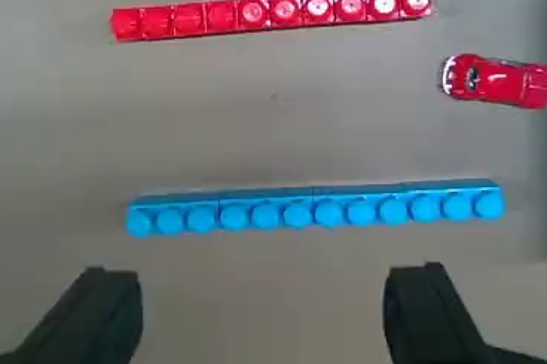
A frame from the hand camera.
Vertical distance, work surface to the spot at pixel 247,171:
0.0 inches
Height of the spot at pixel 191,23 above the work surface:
1.8 inches
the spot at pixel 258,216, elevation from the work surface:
2.1 inches
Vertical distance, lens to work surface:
23.6 inches
